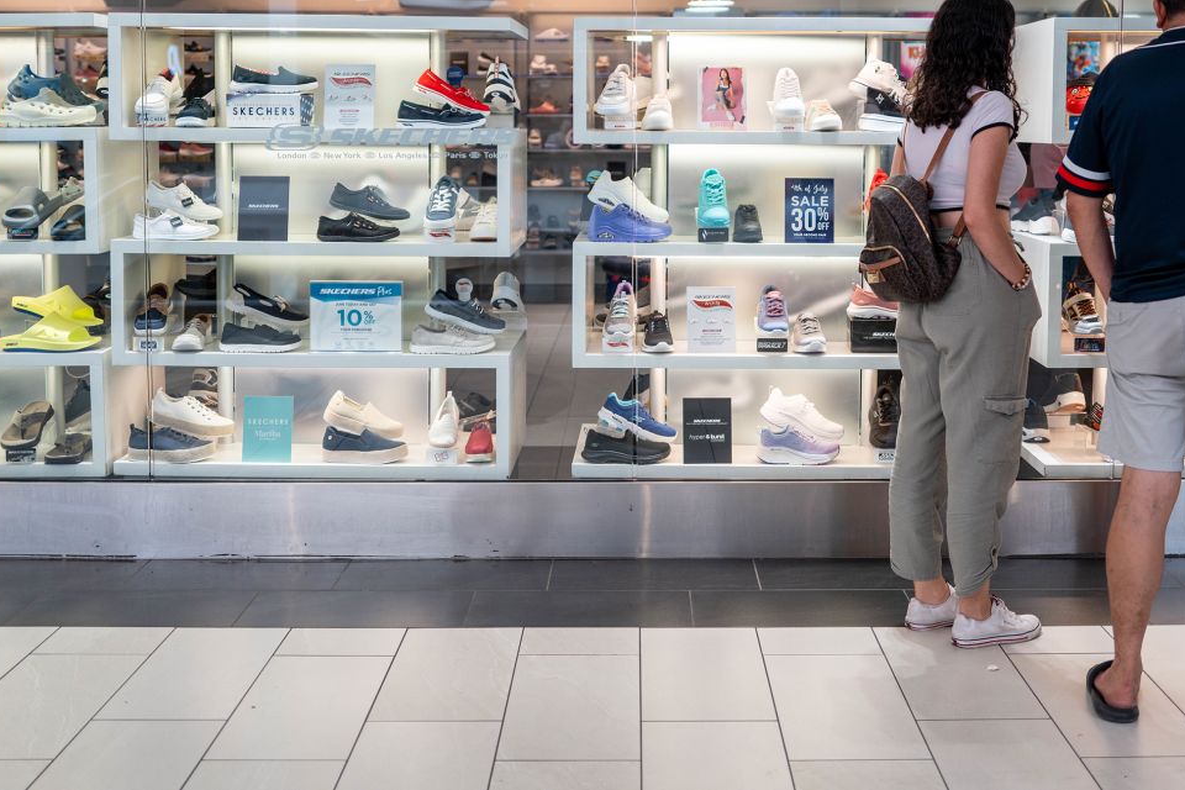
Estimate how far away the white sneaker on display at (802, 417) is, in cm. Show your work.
Edge pixels: (760, 408), (844, 429)
Real size across the view ≈ 28.1 cm
Size in the image = sqrt((844 - 760)^2 + (429 - 408)^2) = 87 px
Focal length ≈ 1290 px
Depth = focal length * real size / size in the image = 1290 * 28.1 / 87 = 416.7 cm
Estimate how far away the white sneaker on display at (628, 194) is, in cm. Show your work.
Edge pixels: (588, 193), (669, 217)
Real size across the view ≈ 27.2 cm
Size in the image = sqrt((669 - 588)^2 + (217 - 193)^2) = 84 px
Depth = focal length * real size / size in the image = 1290 * 27.2 / 84 = 417.7 cm
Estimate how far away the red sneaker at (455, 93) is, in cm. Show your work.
Edge pixels: (420, 74), (488, 114)
Real size across the view ≈ 25.4 cm
Size in the image = sqrt((488 - 420)^2 + (114 - 74)^2) = 79 px
Depth = focal length * real size / size in the image = 1290 * 25.4 / 79 = 414.8 cm
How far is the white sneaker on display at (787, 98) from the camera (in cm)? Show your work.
Edge pixels: (787, 67), (787, 129)
Real size across the view ≈ 20.4 cm
Size in the image = 129 - 67 = 62 px
Depth = focal length * real size / size in the image = 1290 * 20.4 / 62 = 424.5 cm
